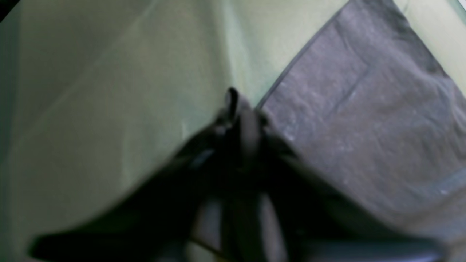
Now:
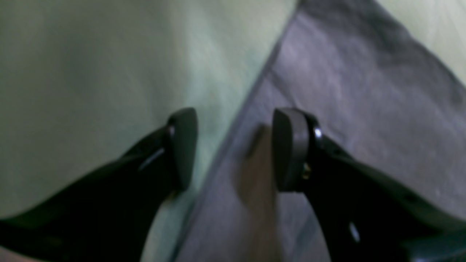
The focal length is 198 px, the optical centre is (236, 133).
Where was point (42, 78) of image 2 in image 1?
[127, 53]
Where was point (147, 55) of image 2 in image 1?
[196, 47]
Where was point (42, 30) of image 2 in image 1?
[128, 22]
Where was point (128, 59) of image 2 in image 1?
[184, 49]
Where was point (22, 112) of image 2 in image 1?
[112, 73]
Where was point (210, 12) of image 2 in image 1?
[237, 26]
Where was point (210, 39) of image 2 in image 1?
[236, 43]
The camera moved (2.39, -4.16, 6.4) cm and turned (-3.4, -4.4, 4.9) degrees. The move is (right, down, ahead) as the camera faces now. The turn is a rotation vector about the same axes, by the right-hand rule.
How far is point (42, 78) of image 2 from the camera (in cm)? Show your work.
In image 1: (127, 53)
Lens distortion: small
Without the rotation = (127, 53) rotated by (3.4, 4.4, -4.9) degrees = (137, 51)
Disparity in x = 137 - 42 = 95 px
Pixels from centre = 137 - 236 = -99 px
Depth = (focal length × move right - pixels from centre × move ahead) / disparity = (198 × 2.39 - (-99) × 6.4) / 95 = (473.22 - (-633.6)) / 95 = 1106.82 / 95 = 11.7 cm
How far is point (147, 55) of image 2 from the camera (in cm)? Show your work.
In image 1: (196, 47)
Lens distortion: small
Without the rotation = (196, 47) rotated by (3.4, 4.4, -4.9) degrees = (203, 37)
Disparity in x = 203 - 147 = 56 px
Pixels from centre = 203 - 236 = -33 px
Depth = (focal length × move right - pixels from centre × move ahead) / disparity = (198 × 2.39 - (-33) × 6.4) / 56 = (473.22 - (-211.2)) / 56 = 684.42 / 56 = 12.2 cm
